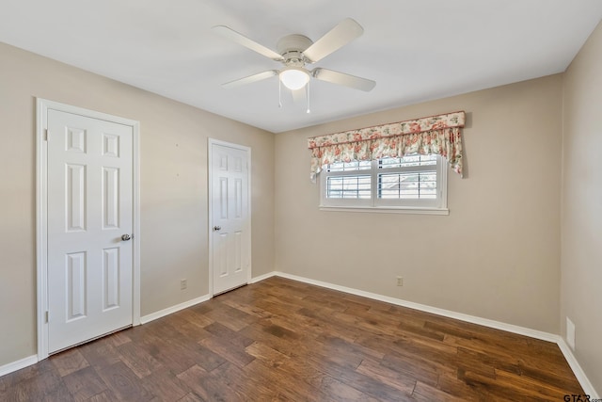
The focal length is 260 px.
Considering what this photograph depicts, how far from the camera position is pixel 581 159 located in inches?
74.6

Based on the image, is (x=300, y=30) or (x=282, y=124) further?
(x=282, y=124)

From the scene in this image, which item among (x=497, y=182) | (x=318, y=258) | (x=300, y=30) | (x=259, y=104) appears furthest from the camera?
(x=318, y=258)

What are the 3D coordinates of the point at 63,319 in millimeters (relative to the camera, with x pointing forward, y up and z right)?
(2197, -1007, -2017)

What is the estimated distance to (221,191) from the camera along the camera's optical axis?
3.52m

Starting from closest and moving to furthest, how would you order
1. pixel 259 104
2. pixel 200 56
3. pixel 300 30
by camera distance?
pixel 300 30 < pixel 200 56 < pixel 259 104

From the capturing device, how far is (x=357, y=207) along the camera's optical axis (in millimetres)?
3500

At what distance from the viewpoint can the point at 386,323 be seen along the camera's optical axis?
2.70 m

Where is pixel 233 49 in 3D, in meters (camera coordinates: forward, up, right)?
(1.95, 1.14, -0.51)

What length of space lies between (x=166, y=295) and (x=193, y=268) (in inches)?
15.8

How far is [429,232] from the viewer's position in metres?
2.96

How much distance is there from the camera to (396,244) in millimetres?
3188

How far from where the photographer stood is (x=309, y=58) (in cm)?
171

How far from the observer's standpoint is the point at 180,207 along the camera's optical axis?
3039mm

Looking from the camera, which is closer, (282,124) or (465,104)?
(465,104)

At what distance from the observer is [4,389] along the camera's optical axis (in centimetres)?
176

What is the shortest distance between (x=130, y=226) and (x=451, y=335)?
3.31 meters

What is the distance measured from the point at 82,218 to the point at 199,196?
119 centimetres

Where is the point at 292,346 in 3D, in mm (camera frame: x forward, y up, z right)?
(2293, -1292, -79)

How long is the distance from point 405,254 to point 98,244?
3.24m

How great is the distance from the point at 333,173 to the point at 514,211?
2098 millimetres

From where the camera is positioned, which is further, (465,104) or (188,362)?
(465,104)

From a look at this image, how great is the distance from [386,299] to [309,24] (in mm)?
3040
